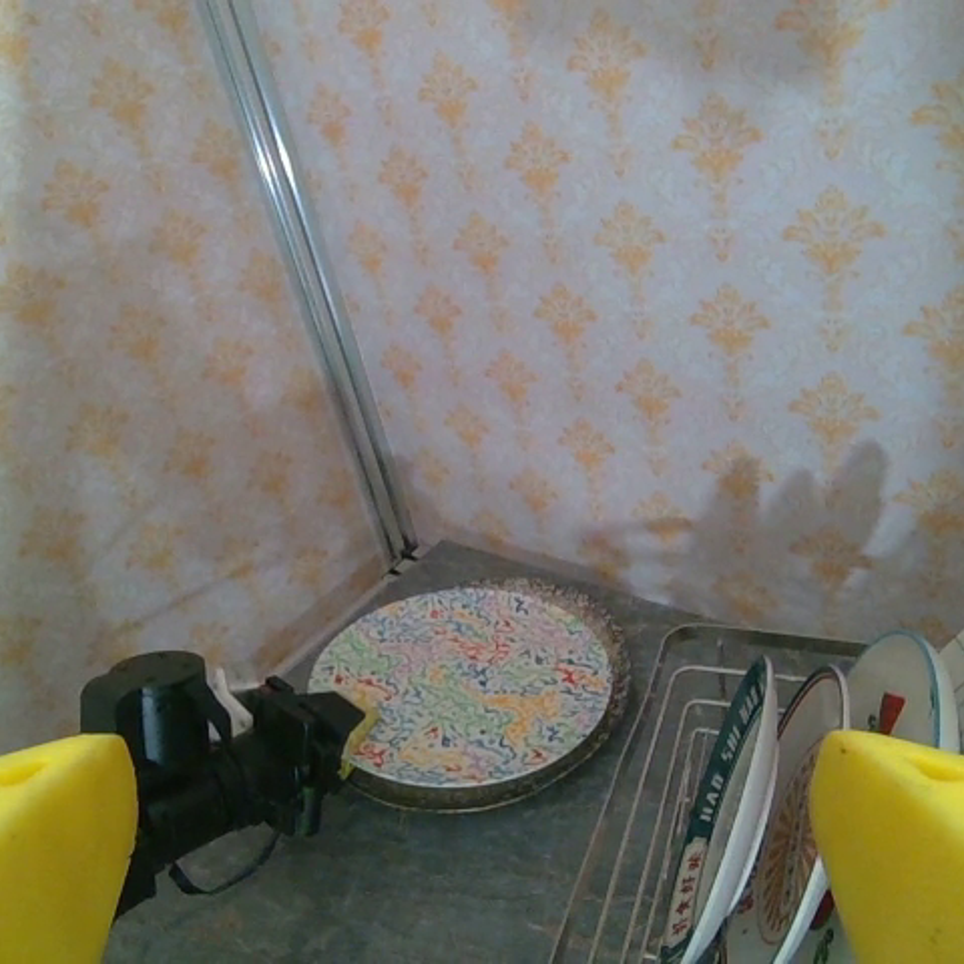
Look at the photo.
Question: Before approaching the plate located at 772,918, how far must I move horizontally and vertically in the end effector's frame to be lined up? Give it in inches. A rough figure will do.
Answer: You'd move 6in to the right and 11in down.

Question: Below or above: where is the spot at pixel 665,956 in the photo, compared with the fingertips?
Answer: In the photo, the spot at pixel 665,956 is below the fingertips.

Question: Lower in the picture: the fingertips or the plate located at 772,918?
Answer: The plate located at 772,918 is lower in the picture.

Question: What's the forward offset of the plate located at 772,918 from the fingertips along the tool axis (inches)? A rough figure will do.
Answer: Approximately 7in.

